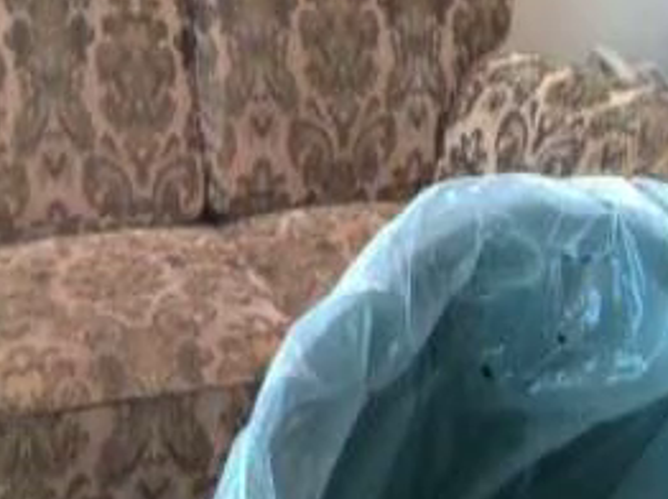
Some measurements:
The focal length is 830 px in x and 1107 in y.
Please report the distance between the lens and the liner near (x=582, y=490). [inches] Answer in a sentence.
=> From the lens, the liner near (x=582, y=490) is about 12.2 inches away.
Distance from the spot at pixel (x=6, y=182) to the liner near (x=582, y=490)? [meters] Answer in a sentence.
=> The 3D distance between the liner near (x=582, y=490) and the spot at pixel (x=6, y=182) comes to 1.489 meters.
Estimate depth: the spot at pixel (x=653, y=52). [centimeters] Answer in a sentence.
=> From the viewpoint of this photo, the spot at pixel (x=653, y=52) is 265.0 centimeters away.
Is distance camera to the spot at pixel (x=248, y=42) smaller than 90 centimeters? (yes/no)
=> no
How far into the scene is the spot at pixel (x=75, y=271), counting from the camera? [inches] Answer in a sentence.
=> In this image, the depth of the spot at pixel (x=75, y=271) is roughly 56.8 inches.
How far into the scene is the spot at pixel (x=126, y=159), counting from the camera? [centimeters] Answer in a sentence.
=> The distance from the camera to the spot at pixel (x=126, y=159) is 168.7 centimeters.
